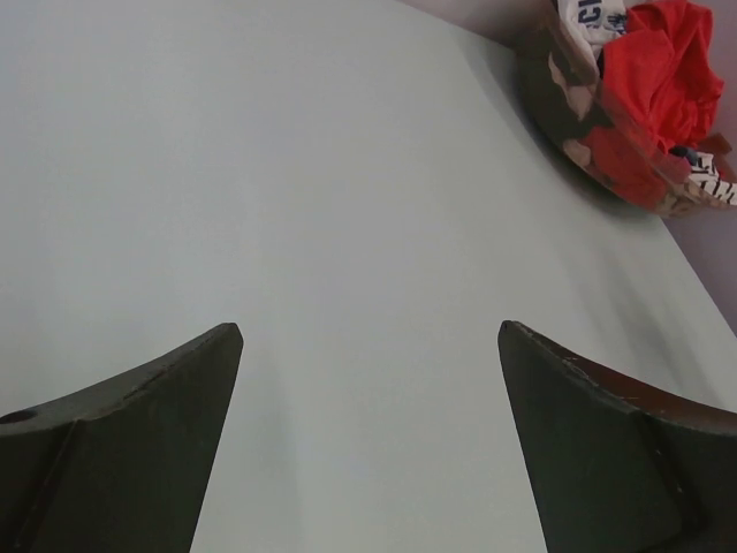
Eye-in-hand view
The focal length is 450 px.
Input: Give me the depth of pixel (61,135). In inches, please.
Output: Around 10.8in
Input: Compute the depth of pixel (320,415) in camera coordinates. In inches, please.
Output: Around 10.9in
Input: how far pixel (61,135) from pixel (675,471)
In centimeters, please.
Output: Around 33.7cm
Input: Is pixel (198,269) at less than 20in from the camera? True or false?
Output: True
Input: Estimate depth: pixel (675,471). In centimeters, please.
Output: Around 6.3cm
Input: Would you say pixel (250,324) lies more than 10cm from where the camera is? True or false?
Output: True
